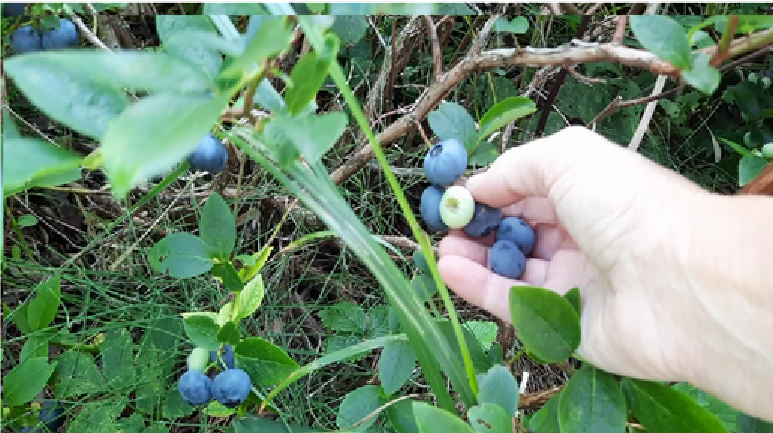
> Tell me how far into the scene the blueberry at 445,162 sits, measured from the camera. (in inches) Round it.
11 inches
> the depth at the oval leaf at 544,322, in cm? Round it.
27 centimetres
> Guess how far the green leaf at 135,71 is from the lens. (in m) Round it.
0.19 metres
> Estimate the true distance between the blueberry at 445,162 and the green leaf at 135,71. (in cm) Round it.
12 centimetres
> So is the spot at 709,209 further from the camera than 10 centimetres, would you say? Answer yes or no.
Yes
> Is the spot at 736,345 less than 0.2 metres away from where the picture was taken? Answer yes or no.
No
